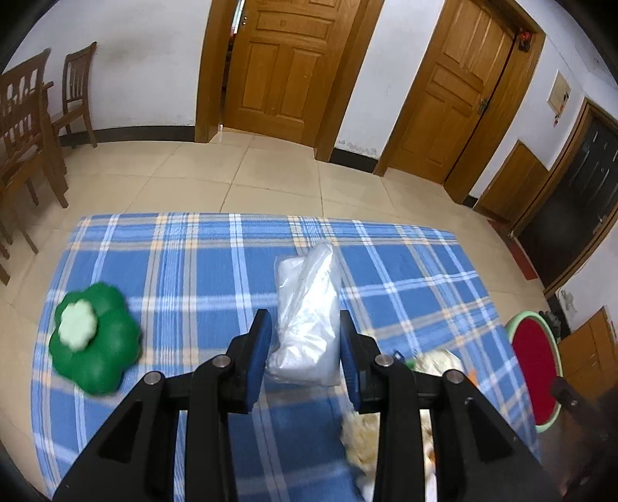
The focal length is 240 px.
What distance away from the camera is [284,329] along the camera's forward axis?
99mm

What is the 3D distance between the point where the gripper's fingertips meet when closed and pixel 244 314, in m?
0.08

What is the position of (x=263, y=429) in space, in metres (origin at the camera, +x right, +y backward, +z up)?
(-0.030, -0.132, -0.122)

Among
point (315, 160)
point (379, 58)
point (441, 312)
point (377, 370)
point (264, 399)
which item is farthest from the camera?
point (315, 160)

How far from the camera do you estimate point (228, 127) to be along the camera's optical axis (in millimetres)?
1651

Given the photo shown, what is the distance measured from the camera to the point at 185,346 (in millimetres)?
157

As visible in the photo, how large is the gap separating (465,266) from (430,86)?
1.76 meters

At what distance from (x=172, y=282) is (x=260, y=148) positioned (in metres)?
1.58

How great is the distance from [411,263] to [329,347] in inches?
8.81

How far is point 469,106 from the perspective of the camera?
4.464 feet

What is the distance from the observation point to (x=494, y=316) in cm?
25.6

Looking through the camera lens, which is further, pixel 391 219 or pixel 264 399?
pixel 391 219

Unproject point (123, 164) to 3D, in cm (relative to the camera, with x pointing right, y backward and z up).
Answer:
(-121.8, -114.2, 60.7)

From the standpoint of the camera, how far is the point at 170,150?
1.33 meters

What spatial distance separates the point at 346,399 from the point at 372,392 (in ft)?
0.39

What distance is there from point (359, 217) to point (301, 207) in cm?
32.3

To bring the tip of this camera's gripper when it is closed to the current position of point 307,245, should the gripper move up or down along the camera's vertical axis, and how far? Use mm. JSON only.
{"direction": "up", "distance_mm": 46}

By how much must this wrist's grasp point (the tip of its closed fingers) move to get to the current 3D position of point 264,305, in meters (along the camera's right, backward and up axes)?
(-0.036, -0.069, -0.008)

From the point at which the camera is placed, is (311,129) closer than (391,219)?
No

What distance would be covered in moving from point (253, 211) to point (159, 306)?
989 mm

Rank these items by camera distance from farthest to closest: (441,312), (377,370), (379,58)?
(379,58), (441,312), (377,370)

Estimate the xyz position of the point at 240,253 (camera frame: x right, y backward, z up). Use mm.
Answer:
(-65, -229, 2)

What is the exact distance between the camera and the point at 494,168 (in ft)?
5.00

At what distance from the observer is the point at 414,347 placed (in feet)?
0.67

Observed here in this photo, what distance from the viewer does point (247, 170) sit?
4.373ft

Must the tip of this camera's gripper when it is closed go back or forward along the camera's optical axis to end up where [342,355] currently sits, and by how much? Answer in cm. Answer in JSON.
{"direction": "back", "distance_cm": 3.5}
